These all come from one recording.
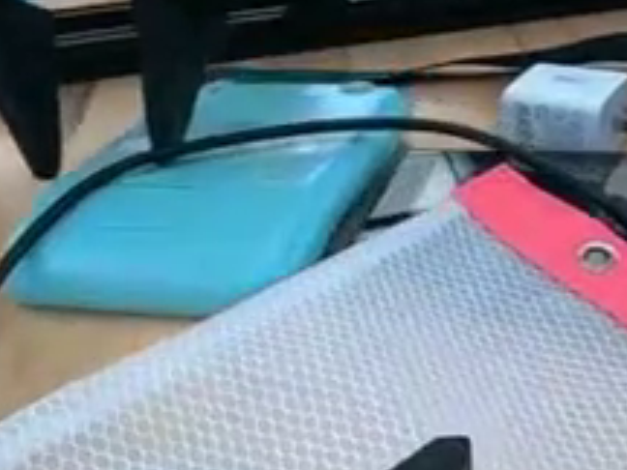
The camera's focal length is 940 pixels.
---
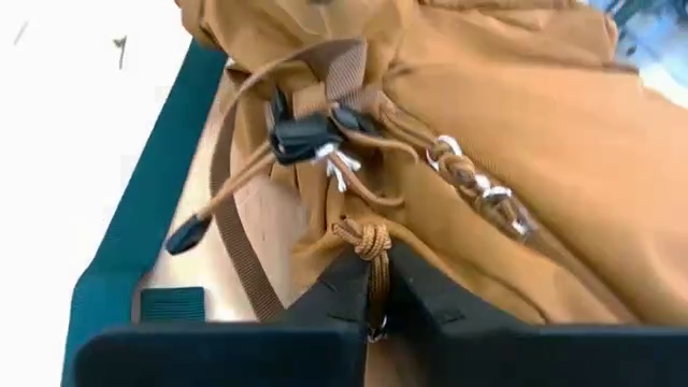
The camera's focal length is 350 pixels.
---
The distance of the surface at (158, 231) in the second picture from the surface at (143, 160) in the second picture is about 0.044 m.
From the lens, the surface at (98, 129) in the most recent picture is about 0.192 m away.
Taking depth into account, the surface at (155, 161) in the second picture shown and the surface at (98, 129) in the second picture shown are 0.037 m apart.
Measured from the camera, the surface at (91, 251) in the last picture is 0.159 m away.
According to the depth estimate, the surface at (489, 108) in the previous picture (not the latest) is 0.433 m from the camera.
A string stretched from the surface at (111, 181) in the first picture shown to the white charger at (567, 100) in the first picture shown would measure 0.176 m.
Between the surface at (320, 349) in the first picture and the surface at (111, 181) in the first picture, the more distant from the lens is the surface at (111, 181) in the first picture.
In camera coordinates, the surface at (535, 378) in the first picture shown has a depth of 0.247 m.
